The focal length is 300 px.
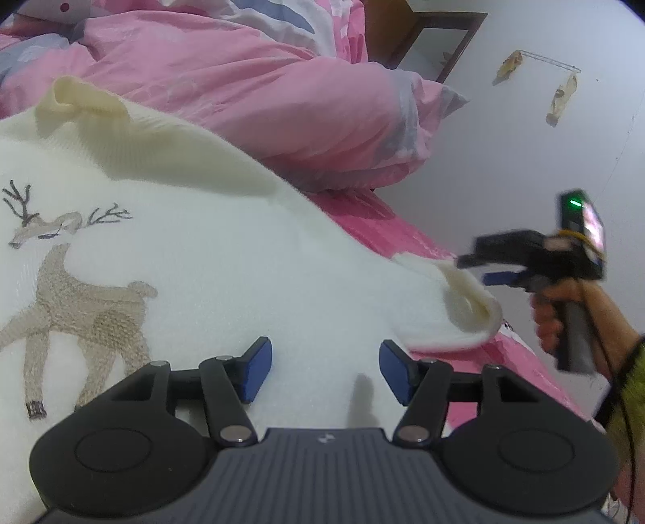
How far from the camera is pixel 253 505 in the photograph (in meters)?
0.04

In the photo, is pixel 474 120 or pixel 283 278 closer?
pixel 283 278

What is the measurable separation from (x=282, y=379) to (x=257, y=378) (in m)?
0.03

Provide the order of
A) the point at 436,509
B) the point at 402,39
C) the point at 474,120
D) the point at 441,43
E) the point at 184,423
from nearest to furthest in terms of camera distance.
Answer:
1. the point at 436,509
2. the point at 184,423
3. the point at 474,120
4. the point at 441,43
5. the point at 402,39

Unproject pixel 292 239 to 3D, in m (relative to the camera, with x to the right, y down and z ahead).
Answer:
(-0.028, -0.034, 0.267)

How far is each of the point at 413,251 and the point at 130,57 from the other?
53.3 cm

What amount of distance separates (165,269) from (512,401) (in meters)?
0.17

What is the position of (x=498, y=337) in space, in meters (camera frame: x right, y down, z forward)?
(0.269, 0.094, 0.405)

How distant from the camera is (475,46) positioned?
141.8 cm

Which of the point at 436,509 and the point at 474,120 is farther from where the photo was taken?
the point at 474,120

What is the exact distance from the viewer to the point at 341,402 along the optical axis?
146mm

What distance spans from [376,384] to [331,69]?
1.174 ft

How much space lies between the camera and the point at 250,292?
17.8 centimetres

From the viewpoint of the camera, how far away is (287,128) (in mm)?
281

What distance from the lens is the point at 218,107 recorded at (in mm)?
260

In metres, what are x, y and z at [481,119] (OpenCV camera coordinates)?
(0.900, -0.903, 1.383)

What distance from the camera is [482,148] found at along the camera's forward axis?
1.37 m

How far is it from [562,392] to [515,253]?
0.35m

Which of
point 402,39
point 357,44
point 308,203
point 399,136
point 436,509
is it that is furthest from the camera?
point 402,39

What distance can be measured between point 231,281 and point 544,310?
0.29 m

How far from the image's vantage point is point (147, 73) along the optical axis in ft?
0.78

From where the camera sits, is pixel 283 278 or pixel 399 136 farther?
pixel 399 136

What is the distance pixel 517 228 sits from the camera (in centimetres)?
118.4
